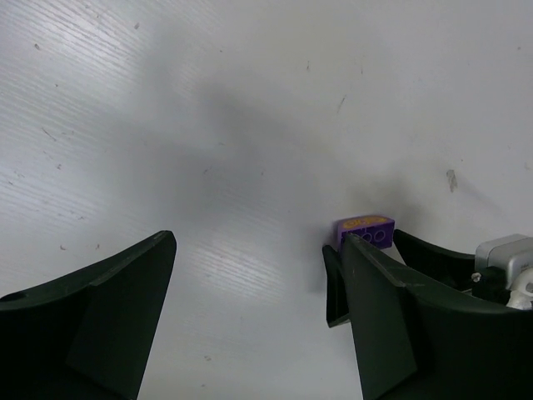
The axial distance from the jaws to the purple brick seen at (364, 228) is 10.6cm.
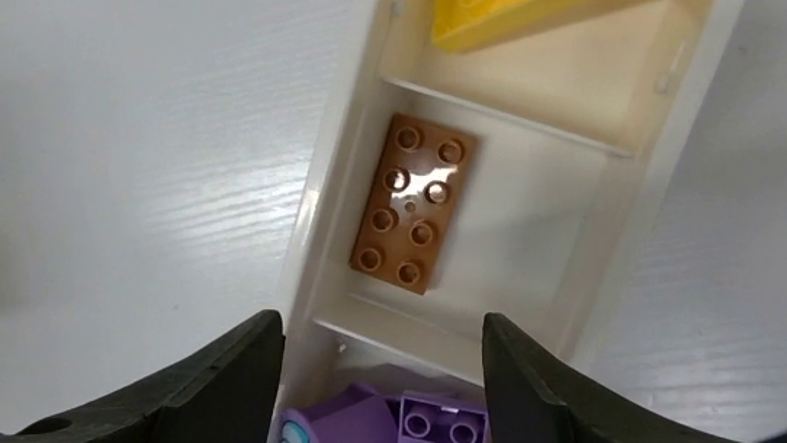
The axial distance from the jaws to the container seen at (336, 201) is 5.3cm.
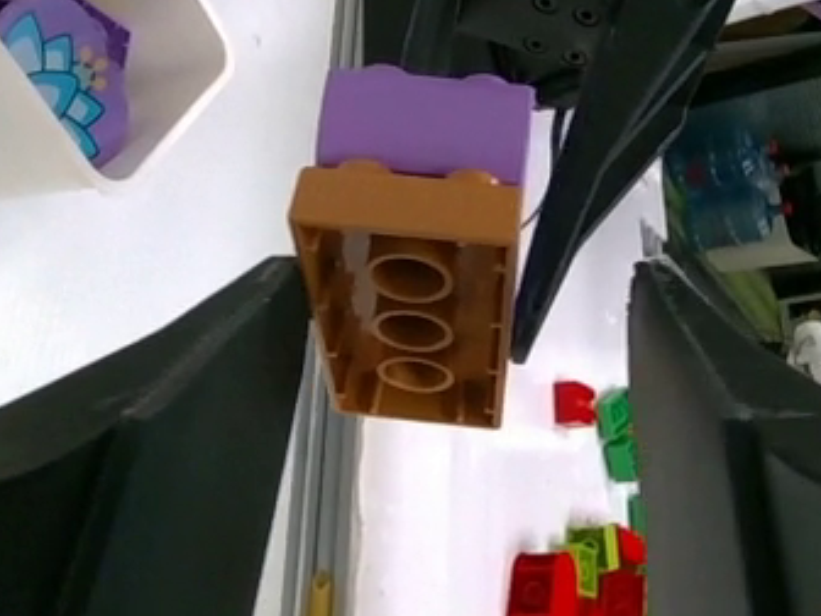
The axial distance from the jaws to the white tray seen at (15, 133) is 11.6cm.
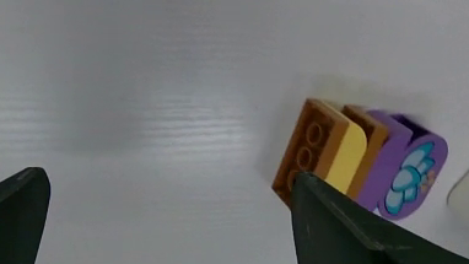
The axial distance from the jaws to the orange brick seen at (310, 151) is 8.5cm.
